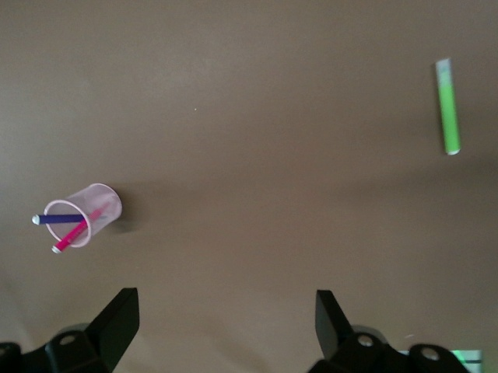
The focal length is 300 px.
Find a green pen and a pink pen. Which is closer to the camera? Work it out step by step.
Green pen: pixel (443, 66), depth ≈ 39.9 cm
Pink pen: pixel (80, 228), depth ≈ 52.5 cm
Compare the depths: 39.9 < 52.5
Answer: green pen
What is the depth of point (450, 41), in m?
0.393
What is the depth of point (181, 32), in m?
0.460
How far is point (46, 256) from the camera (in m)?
0.695
